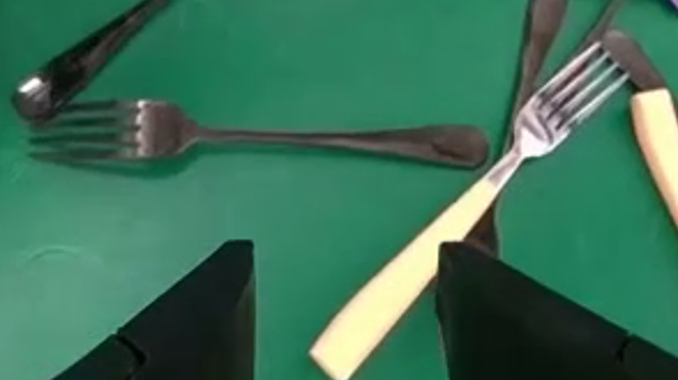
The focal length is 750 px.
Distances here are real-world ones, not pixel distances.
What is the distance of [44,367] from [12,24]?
0.150 meters

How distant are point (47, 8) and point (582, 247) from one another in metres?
0.269

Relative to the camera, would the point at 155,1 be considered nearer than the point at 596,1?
Yes

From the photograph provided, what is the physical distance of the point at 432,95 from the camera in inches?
14.19

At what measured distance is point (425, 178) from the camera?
1.138 ft

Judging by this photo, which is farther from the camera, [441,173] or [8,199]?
[441,173]

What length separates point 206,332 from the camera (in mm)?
76

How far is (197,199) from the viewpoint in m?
0.318

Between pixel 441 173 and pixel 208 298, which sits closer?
pixel 208 298

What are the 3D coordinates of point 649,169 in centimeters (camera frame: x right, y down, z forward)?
(15.0, -1.1, 37.6)

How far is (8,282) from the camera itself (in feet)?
0.948

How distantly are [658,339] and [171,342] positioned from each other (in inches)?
12.80

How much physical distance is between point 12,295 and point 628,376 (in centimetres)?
26.9

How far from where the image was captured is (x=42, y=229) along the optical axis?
29.8 cm

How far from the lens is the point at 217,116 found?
0.331m

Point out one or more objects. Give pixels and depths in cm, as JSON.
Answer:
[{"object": "black fork", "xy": [250, 139], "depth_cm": 32.8}]

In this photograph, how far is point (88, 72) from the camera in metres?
0.318

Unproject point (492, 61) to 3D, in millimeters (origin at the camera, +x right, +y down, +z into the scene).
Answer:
(75, -64, 375)
